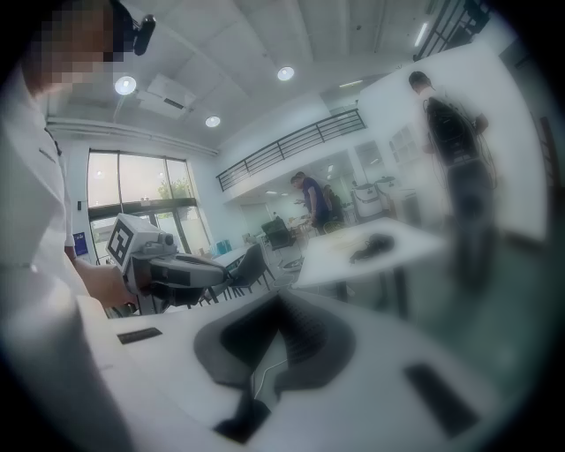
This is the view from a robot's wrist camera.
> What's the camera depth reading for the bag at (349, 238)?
81 centimeters
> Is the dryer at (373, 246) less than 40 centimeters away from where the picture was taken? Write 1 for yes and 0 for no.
0
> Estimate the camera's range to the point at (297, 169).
461 centimeters
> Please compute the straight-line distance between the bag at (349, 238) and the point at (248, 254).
104 centimeters
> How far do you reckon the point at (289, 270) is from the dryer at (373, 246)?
200 centimeters
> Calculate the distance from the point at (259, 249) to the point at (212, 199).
450 centimeters
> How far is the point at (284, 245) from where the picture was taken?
269 centimeters
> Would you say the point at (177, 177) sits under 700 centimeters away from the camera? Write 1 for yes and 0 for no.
1
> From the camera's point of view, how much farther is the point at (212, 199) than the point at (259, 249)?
346 centimeters
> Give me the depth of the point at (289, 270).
238 centimeters
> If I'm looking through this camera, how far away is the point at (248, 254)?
142 centimeters
